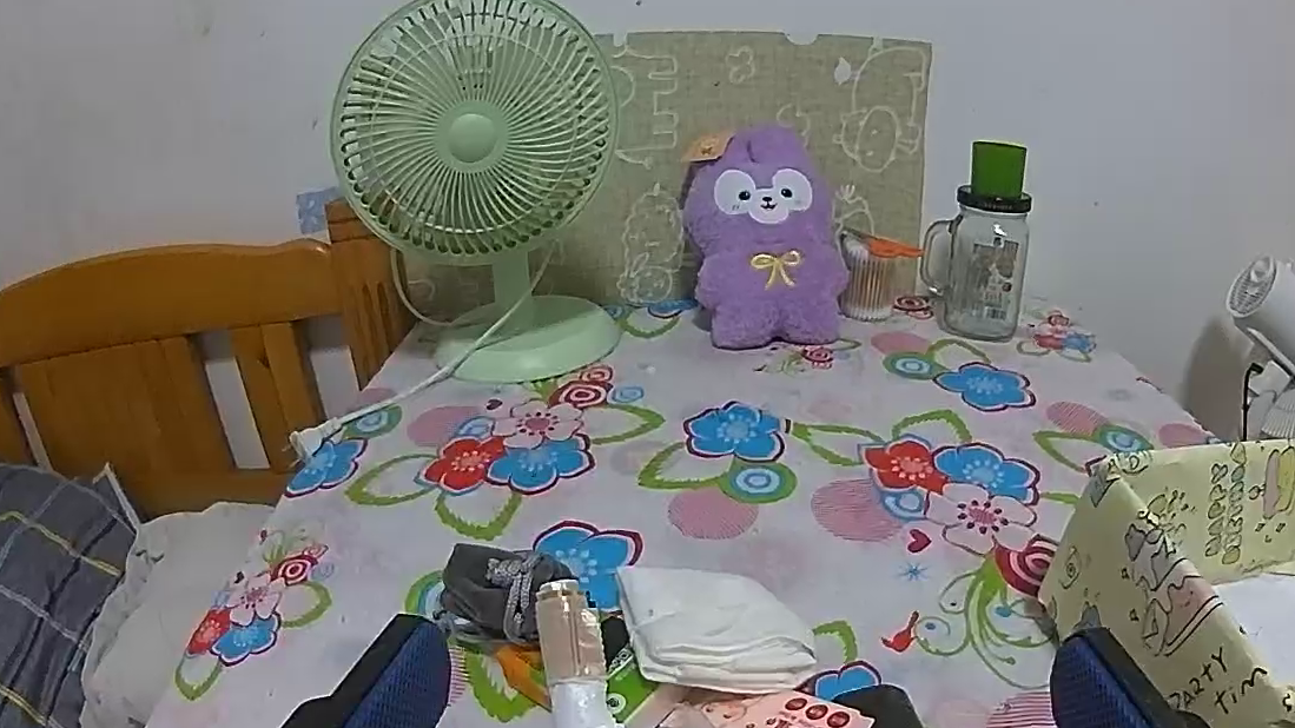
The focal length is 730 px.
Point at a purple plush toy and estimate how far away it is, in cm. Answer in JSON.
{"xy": [764, 240], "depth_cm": 62.9}
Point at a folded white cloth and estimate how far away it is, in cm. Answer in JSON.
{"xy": [717, 629], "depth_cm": 28.3}
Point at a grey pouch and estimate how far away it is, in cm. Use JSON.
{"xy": [499, 588], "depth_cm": 27.8}
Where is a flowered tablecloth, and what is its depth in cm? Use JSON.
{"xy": [740, 464], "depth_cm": 47.5}
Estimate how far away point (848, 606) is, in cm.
35.7
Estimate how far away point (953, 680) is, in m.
0.310
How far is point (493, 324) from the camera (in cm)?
62.9
